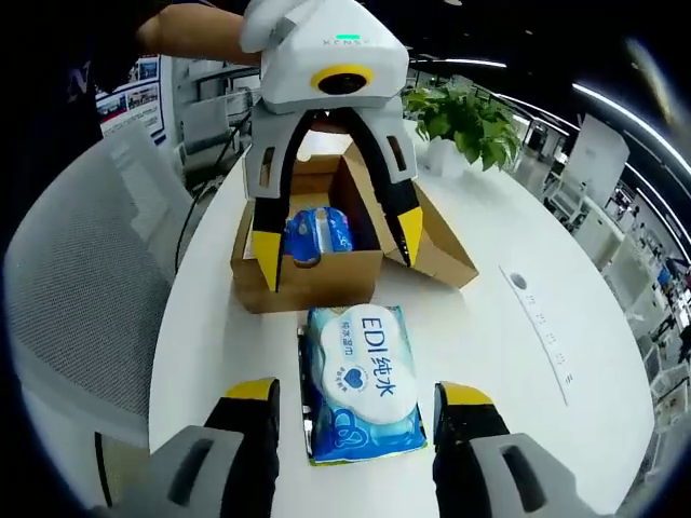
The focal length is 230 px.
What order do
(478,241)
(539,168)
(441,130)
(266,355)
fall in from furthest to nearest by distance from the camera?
(539,168) → (441,130) → (478,241) → (266,355)

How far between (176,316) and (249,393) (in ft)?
0.824

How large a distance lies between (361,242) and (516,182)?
1.027m

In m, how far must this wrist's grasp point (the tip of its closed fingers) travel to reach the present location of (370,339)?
0.061

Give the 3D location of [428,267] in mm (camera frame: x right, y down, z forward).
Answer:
(81, -11, 252)

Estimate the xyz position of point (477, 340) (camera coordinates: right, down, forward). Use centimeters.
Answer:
(16.5, 8.7, 27.1)

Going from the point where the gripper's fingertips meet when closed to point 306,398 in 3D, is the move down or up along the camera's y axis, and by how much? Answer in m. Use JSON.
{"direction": "down", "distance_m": 0.068}

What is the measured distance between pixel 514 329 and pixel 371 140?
1.089 feet

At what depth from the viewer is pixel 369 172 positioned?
150mm

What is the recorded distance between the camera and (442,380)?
0.233 metres

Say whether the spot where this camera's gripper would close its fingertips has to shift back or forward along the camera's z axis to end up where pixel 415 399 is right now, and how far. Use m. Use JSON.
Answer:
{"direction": "forward", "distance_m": 0.027}

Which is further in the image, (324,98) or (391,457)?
(391,457)

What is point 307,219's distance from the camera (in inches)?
11.78

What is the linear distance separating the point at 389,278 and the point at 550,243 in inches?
22.60

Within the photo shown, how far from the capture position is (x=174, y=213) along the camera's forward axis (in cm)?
32.4

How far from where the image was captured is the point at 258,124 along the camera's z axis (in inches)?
4.26

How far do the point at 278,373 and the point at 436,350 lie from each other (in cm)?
18.7

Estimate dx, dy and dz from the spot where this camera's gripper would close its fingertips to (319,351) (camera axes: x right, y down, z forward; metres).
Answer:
(-0.043, 0.007, 0.054)

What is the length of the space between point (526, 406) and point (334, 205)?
47.2 centimetres

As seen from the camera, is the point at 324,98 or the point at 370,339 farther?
the point at 370,339

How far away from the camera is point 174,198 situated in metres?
0.316

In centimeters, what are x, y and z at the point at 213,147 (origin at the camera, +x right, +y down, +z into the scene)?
(-137.6, -124.3, 160.4)

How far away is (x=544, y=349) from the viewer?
0.874 ft

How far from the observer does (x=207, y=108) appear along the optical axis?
52.24 inches

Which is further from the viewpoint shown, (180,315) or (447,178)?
(447,178)

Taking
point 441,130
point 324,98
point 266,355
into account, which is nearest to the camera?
point 324,98

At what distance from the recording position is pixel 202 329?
23.3 cm
